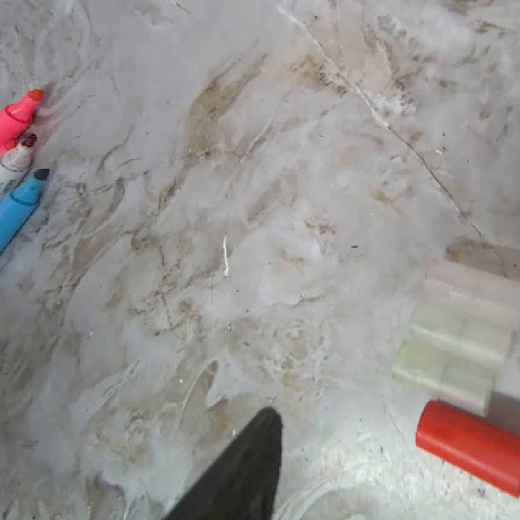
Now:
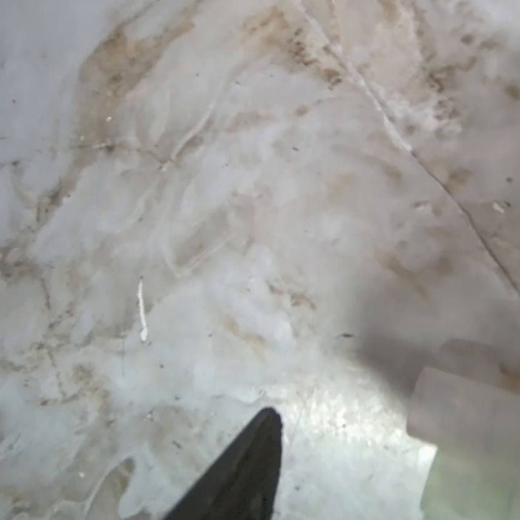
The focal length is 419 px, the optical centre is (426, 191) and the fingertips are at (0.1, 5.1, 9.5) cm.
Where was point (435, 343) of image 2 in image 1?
[407, 241]
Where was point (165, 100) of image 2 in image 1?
[242, 118]
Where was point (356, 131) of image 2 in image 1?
[356, 119]
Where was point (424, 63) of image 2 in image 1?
[393, 75]
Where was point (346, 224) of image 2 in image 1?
[351, 176]
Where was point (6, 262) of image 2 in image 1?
[136, 239]
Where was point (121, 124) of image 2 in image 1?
[215, 137]
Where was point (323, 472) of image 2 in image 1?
[342, 342]
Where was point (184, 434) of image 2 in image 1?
[252, 335]
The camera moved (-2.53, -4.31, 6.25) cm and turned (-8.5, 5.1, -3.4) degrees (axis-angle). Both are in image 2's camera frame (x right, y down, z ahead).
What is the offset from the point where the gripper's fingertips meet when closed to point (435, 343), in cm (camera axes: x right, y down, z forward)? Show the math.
Same point in image 1: (407, 241)
Lens distortion: small
Without the rotation = (407, 241) rotated by (8.5, -5.1, 3.4) degrees = (368, 176)
Shift in y = 176 - 343 = -167 px
Pixels from centre = 176 - 191 = -15 px
Depth = (focal length × move down - pixels from centre × move ahead) / shift = (419 × (-4.31) - (-15) × 6.25) / (-167) = (-1805.89 - (-93.75)) / (-167) = -1712.14 / (-167) = 10.3 cm
Right of the camera ≈ 0.2 cm
Down from the camera ≈ 3.5 cm
From the fingertips = (right, down, depth) - fingertips = (0.2, 3.5, 10.3) - (0.1, 5.1, 9.5) = (0.1, -1.6, 0.8) cm
Between the fingers? maybe
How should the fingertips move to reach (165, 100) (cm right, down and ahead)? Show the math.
Same point in image 1: (242, 118)
Lens distortion: small
Without the rotation = (242, 118) rotated by (8.5, -5.1, 3.4) degrees = (194, 34)
Shift in y = 34 - 100 = -66 px
Pixels from centre = 34 - 191 = -157 px
Depth = (focal length × move down - pixels from centre × move ahead) / shift = (419 × (-4.31) - (-157) × 6.25) / (-66) = (-1805.89 - (-981.25)) / (-66) = -824.64 / (-66) = 12.5 cm
Right of the camera ≈ -7.8 cm
Down from the camera ≈ -2.5 cm
From the fingertips = (right, down, depth) - fingertips = (-7.8, -2.5, 12.5) - (0.1, 5.1, 9.5) = (-7.9, -7.6, 3.0) cm
Between the fingers? no
